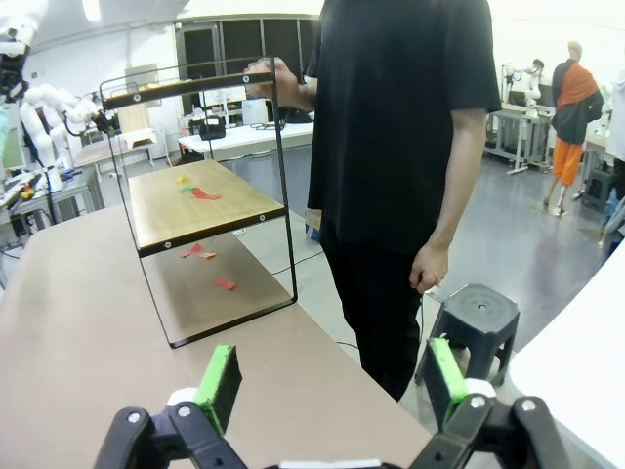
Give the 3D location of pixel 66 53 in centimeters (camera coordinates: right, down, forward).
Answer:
(-409.2, -317.2, 416.3)

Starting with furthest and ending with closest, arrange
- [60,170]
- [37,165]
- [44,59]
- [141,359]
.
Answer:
[44,59] → [60,170] → [37,165] → [141,359]

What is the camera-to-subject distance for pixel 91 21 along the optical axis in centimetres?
392.3

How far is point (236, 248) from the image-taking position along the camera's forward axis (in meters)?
0.730

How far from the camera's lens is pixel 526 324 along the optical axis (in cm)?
159.0

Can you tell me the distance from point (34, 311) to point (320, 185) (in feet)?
2.341

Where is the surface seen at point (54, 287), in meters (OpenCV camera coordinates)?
(-0.569, 0.096, 0.621)

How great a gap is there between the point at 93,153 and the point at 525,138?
4843 mm

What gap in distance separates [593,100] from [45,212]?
430.6cm

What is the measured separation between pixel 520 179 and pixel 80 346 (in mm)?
4327

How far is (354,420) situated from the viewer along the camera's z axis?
35.3 cm

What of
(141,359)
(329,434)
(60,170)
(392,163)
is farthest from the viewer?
(60,170)

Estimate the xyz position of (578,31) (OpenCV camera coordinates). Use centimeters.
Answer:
(405.7, -324.3, 348.5)

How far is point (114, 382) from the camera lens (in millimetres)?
405

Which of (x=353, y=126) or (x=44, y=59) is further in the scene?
(x=44, y=59)

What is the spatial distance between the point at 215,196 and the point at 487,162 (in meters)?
4.573

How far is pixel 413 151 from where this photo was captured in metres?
0.601

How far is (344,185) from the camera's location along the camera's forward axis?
0.700m

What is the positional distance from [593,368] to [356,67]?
2.065ft

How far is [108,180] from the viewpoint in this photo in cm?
402.5

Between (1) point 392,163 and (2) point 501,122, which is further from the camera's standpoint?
(2) point 501,122

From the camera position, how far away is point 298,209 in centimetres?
311.8
